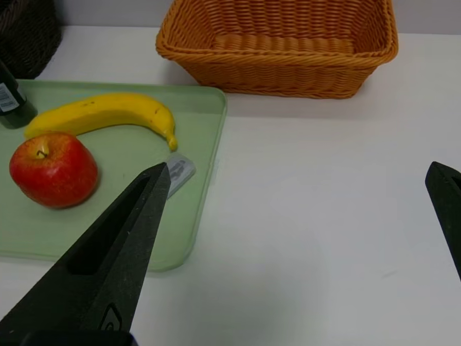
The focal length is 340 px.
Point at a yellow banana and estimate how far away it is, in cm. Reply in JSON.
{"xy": [115, 108], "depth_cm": 42.2}
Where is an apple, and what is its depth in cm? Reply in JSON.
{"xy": [53, 171], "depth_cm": 32.7}
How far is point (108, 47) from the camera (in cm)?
55.9
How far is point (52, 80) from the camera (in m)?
0.513
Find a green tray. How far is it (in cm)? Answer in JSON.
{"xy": [8, 227], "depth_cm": 36.9}
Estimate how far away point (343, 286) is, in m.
0.318
